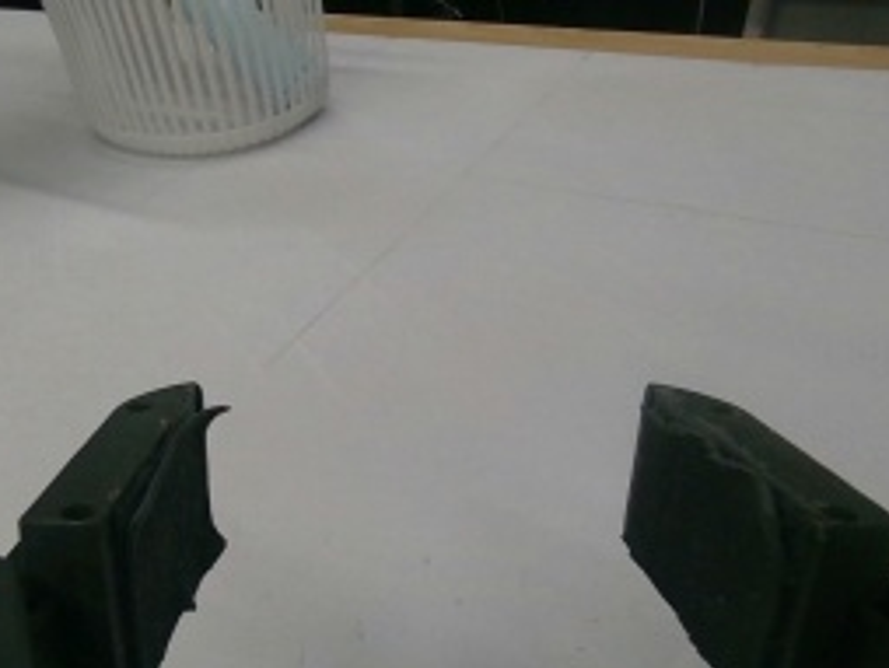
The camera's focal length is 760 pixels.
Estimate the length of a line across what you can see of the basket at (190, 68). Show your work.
Actual size ≈ 11.7 cm
Edges: (71, 78), (327, 78)
Size in the image = 327 - 71 = 256 px
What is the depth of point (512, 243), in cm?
26.5
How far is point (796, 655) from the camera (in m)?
0.074
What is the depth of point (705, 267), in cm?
24.2
